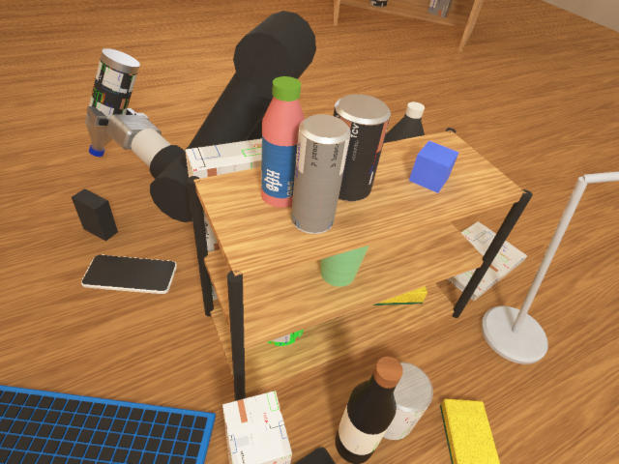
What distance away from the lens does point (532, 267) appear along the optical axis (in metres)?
0.94

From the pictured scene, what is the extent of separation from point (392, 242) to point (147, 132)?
0.50 meters

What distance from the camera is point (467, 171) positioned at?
2.084ft

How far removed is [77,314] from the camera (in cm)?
74.6

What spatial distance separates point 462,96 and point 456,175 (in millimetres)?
1022

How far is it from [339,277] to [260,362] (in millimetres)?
208

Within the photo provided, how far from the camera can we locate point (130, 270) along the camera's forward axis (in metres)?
0.81

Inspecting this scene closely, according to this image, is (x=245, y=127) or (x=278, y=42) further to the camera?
(x=245, y=127)

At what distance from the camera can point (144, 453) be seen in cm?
58.5

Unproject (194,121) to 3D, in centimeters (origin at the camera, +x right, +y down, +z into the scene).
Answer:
(-33.0, -31.9, 122.4)

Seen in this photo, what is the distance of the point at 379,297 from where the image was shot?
0.64 metres

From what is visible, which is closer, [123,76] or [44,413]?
[44,413]

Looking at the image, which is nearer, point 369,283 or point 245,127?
point 369,283

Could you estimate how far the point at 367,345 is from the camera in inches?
29.23

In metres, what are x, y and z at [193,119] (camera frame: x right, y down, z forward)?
(-0.335, -0.326, 1.230)

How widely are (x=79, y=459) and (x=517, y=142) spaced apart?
134.3 centimetres

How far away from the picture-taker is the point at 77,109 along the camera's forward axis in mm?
1208
